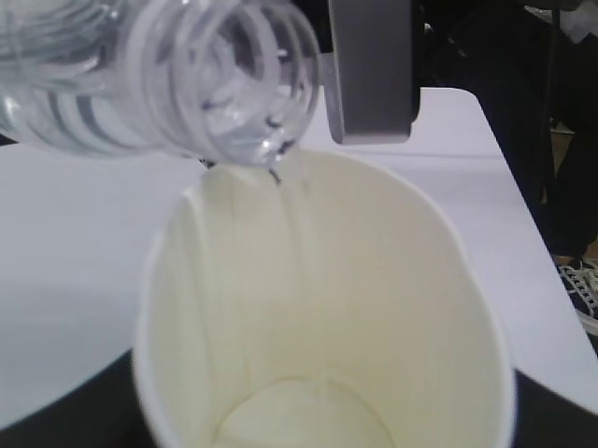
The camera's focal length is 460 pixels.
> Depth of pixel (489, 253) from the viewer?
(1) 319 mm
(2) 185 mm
(1) 319 mm
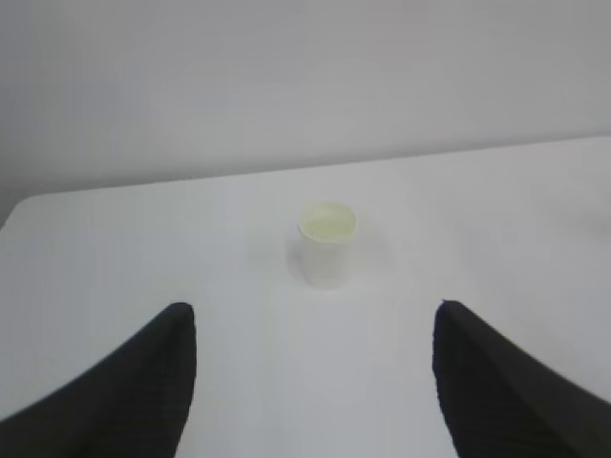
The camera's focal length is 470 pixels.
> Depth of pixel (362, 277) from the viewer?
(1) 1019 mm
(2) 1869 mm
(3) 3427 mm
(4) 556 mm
(4) 556 mm
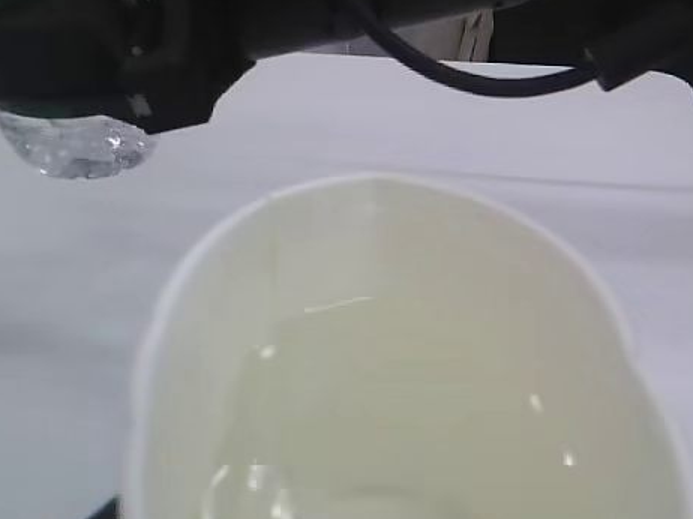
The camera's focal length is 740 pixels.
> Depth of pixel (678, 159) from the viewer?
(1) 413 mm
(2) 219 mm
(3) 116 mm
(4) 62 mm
(1) 413 mm
